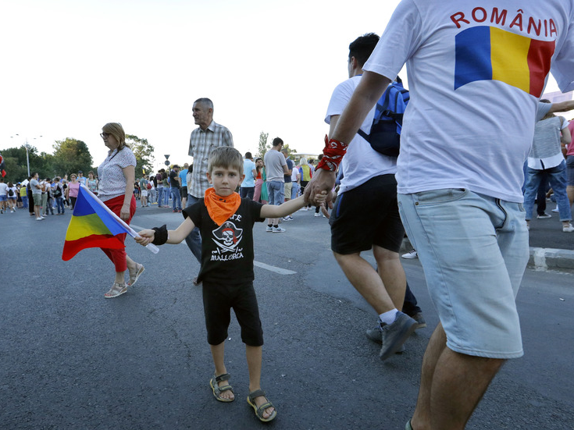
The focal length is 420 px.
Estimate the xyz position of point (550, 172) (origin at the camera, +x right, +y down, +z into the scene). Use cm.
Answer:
(427, -68, 678)

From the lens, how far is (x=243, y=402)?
7.39ft

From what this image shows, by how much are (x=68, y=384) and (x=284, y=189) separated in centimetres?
954

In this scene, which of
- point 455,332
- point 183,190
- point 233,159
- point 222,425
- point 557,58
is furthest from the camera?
point 183,190

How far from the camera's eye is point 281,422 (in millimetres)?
2045

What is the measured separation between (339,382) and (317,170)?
122cm

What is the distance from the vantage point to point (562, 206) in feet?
22.3

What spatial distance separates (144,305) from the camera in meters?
4.03

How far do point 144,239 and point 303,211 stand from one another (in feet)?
43.5

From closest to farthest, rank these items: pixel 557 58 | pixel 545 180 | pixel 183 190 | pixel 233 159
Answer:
pixel 557 58
pixel 233 159
pixel 545 180
pixel 183 190

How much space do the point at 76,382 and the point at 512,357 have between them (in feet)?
7.72

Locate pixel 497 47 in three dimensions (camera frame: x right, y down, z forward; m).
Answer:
(0.74, -0.59, 1.47)

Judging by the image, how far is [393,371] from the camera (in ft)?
8.32

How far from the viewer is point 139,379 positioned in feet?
8.28

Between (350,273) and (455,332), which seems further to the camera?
(350,273)

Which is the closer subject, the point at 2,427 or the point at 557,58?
the point at 557,58

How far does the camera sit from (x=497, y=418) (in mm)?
2013

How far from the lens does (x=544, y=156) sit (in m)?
6.74

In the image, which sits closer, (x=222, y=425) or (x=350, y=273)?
(x=222, y=425)

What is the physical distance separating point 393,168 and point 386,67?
4.02ft

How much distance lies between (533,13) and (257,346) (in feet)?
6.16

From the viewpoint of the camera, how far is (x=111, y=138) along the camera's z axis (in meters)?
4.48

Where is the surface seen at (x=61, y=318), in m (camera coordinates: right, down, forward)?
(-1.98, 0.91, 3.71)
